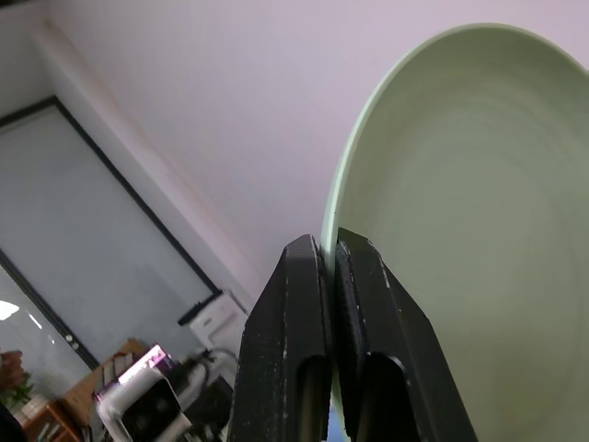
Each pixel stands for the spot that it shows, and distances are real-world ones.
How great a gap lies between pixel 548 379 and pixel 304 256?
124 millimetres

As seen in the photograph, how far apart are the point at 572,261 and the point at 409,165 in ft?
0.299

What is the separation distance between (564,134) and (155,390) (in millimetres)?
283

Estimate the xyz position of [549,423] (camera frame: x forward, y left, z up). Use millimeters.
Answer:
(130, -95, -74)

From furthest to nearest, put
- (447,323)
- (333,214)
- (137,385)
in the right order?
(137,385)
(447,323)
(333,214)

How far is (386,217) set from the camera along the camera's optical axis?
119 mm

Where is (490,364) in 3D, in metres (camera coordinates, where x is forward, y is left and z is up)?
(0.128, -0.073, -0.052)

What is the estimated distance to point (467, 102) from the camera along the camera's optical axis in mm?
133

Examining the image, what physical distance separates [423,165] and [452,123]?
0.021 meters

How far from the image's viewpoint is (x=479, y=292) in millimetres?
131

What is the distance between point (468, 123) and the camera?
0.446ft

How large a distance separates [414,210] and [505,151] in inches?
2.19

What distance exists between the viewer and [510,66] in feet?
0.440

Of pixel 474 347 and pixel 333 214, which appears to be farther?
pixel 474 347

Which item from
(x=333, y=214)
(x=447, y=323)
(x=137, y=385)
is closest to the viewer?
(x=333, y=214)

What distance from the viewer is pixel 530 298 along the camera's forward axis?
14.1 centimetres

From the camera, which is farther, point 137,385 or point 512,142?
point 137,385

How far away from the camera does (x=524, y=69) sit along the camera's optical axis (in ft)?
0.448

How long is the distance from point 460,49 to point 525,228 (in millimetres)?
78

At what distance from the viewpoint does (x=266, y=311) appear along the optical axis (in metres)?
0.067

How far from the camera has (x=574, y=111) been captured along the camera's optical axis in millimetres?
147

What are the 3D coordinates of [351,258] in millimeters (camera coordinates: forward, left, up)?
(76, -13, -8)
